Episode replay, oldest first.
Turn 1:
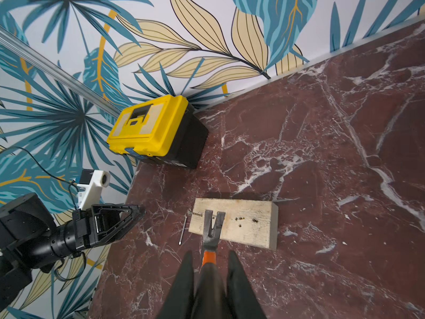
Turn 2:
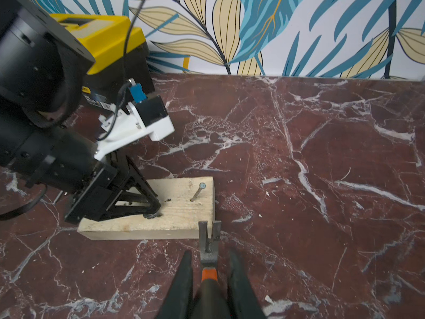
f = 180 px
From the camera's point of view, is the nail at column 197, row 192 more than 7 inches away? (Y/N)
Y
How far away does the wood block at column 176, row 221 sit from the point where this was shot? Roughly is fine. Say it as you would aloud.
ten inches
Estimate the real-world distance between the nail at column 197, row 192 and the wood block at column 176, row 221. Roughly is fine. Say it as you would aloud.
two inches
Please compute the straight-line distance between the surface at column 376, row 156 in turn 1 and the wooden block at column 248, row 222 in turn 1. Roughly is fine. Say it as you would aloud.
ten inches
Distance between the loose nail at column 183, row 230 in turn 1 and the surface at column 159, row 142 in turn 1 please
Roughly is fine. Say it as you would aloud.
nine inches
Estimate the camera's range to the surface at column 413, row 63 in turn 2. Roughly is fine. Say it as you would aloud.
eighteen inches
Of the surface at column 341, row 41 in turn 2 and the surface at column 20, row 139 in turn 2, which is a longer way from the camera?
the surface at column 341, row 41 in turn 2
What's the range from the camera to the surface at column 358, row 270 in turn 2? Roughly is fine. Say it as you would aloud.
nine inches
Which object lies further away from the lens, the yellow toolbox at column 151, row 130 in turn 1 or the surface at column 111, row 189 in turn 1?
the surface at column 111, row 189 in turn 1
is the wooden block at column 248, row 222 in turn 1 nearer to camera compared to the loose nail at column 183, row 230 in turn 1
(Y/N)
Y
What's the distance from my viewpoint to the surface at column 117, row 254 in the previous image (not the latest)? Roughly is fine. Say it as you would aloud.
twenty-five inches
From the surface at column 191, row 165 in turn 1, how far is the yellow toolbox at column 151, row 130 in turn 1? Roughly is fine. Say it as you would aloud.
six inches
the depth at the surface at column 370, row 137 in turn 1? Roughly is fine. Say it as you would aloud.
thirteen inches
